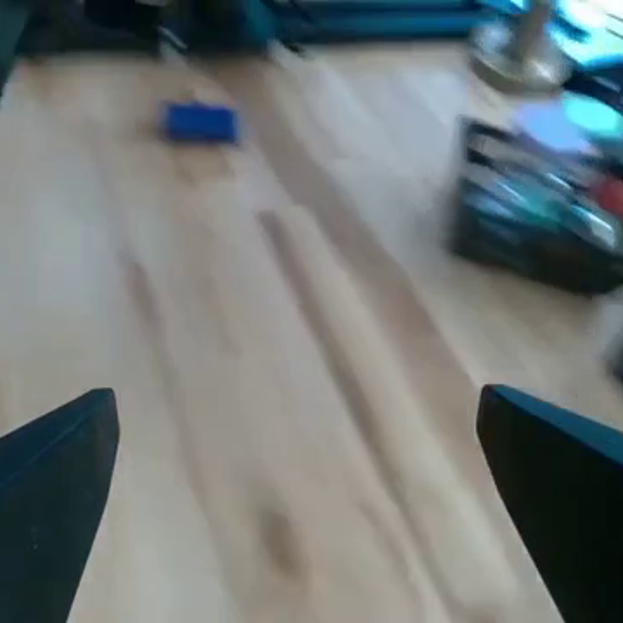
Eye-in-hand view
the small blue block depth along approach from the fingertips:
37.0 cm
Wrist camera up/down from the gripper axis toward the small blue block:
up
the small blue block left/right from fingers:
6.2 cm to the left
